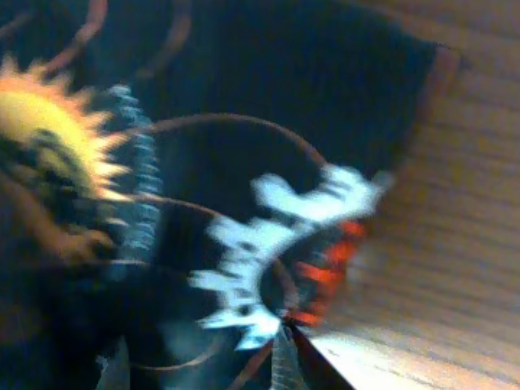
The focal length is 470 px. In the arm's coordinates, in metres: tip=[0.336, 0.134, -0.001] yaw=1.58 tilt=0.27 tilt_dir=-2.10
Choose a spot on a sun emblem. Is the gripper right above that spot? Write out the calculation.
Sun emblem: pixel (18, 106)
Going straight down, the gripper lands at: (200, 355)
Gap right in the image ≈ -0.038 m
Gap up in the image ≈ 0.050 m
Image right, in the arm's axes = (cos(yaw), sin(yaw)) = (cos(1.58), sin(1.58)) = (-0.009, 1.000)
Image up, in the arm's axes = (-sin(yaw), cos(yaw)) = (-1.000, -0.009)
Move = gap right × image right + gap up × image up = -0.038 × (-0.009, 1.000) + 0.050 × (-1.000, -0.009) = (-0.050, -0.038) m
Goal = tip + move = (0.336, 0.134) + (-0.050, -0.038) = (0.286, 0.096) m
Distance to move = √((-0.050)² + (-0.038)²) = 0.063 m
Lined up (within 0.02 m)? 0.063 ≥ 0.02, so no
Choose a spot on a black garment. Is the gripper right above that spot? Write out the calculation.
Black garment: pixel (293, 59)
Going straight down, the gripper lands at: (200, 355)
Gap right in the image ≈ 0.016 m
Gap up in the image ≈ 0.060 m
Image right, in the arm's axes = (cos(yaw), sin(yaw)) = (cos(1.58), sin(1.58)) = (-0.009, 1.000)
Image up, in the arm's axes = (-sin(yaw), cos(yaw)) = (-1.000, -0.009)
Move = gap right × image right + gap up × image up = 0.016 × (-0.009, 1.000) + 0.060 × (-1.000, -0.009) = (-0.060, 0.015) m
Goal = tip + move = (0.336, 0.134) + (-0.060, 0.015) = (0.276, 0.149) m
Distance to move = √((-0.060)² + 0.015²) = 0.062 m
Lined up (within 0.02 m)? 0.062 ≥ 0.02, so no
